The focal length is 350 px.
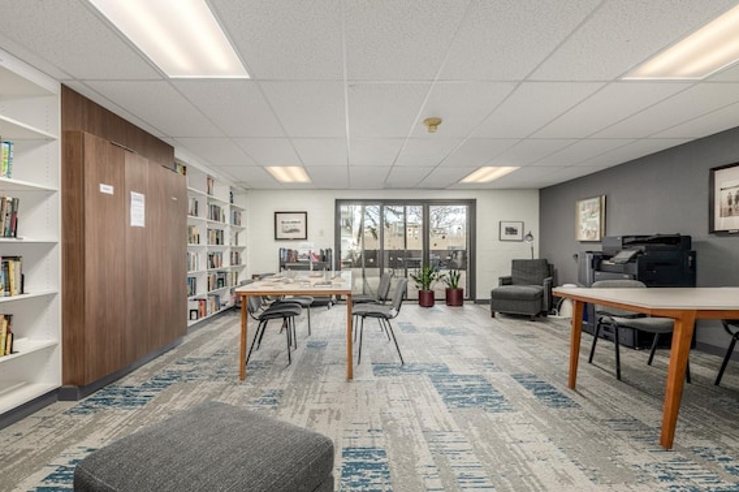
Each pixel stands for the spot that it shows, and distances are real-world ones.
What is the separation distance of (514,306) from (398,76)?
4.58 metres

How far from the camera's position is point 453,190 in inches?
307

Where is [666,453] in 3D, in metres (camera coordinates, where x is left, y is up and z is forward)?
(-1.68, -1.18, 2.04)

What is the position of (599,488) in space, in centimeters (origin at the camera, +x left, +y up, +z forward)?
(-111, -118, 172)

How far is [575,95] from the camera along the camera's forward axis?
312 cm

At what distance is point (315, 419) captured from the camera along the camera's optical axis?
2349 mm

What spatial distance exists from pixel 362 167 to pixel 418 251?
2.90 metres

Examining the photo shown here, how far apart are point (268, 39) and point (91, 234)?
2.06 metres

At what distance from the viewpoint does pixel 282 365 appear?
3.47 metres

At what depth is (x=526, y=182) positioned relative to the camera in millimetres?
7166

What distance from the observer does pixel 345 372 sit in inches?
129

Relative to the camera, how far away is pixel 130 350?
10.5 feet

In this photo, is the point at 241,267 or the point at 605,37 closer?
the point at 605,37

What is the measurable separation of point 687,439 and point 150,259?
14.9 ft

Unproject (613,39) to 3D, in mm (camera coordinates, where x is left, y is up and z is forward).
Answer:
(-1510, 1276, 2306)

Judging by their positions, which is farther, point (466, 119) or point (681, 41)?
point (466, 119)

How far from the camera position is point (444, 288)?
810 cm

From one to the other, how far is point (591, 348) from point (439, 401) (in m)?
2.23

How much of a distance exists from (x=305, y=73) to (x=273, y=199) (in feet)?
17.3

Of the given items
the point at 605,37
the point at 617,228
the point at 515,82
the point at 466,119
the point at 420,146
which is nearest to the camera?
the point at 605,37

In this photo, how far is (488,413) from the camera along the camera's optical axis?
8.21ft

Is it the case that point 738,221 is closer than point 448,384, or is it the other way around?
point 448,384

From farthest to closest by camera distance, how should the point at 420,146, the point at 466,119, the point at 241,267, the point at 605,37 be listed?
the point at 241,267
the point at 420,146
the point at 466,119
the point at 605,37
